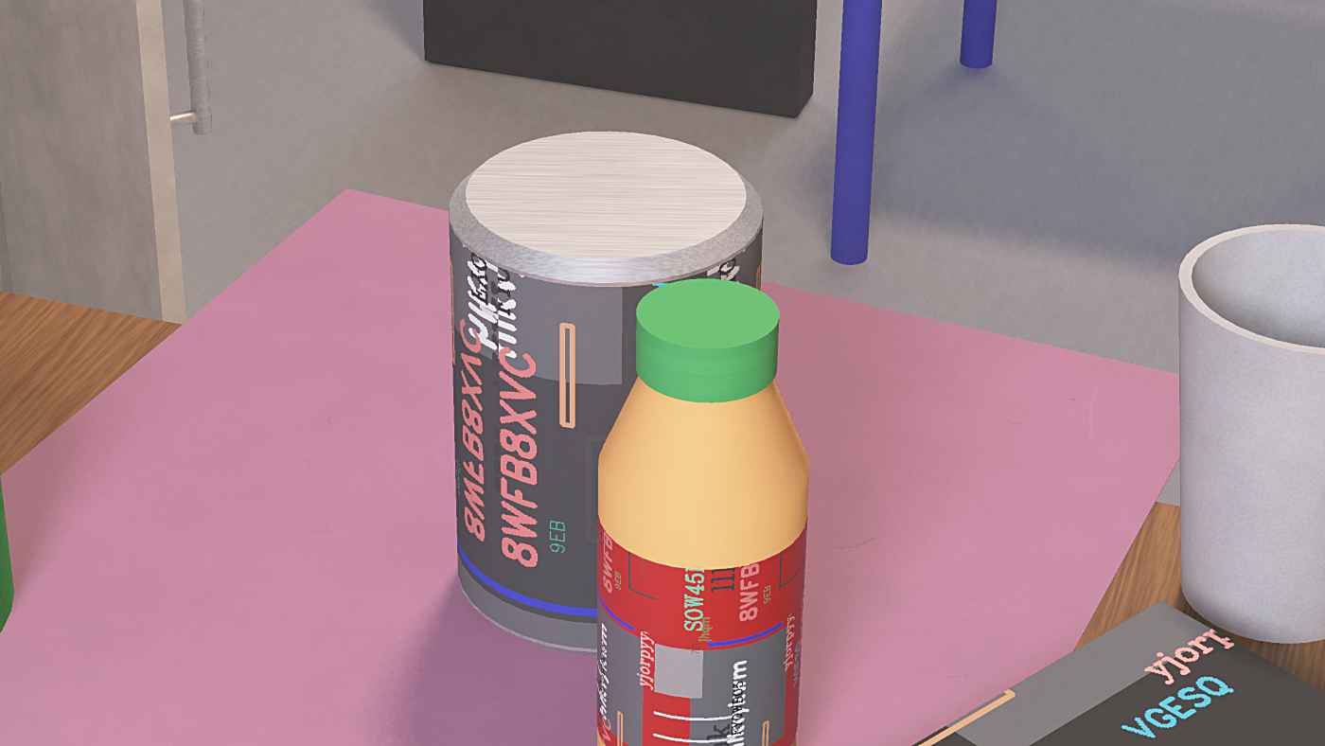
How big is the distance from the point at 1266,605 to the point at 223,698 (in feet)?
0.835

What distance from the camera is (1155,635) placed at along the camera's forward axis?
67.6cm

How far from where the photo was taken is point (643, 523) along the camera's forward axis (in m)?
0.609

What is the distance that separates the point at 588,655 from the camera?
0.706m

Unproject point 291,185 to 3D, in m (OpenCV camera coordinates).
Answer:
(-0.291, -0.147, 2.262)

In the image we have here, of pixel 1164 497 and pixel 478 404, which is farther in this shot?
pixel 1164 497

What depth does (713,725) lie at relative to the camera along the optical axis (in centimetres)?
63.1

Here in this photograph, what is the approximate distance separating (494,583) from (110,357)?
18.0 cm

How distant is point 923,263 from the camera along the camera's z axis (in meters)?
2.165

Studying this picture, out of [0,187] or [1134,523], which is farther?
[0,187]

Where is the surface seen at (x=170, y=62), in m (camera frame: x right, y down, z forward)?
(-0.418, -0.264, 2.456)

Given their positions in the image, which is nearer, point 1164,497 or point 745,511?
point 745,511

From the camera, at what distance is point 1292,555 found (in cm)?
69.8

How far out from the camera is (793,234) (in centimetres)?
220.3

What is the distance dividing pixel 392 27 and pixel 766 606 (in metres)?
1.955

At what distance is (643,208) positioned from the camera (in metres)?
0.671

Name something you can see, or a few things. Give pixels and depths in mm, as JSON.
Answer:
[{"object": "can", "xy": [566, 347], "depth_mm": 658}]

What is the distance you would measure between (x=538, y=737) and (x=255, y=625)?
3.31 inches
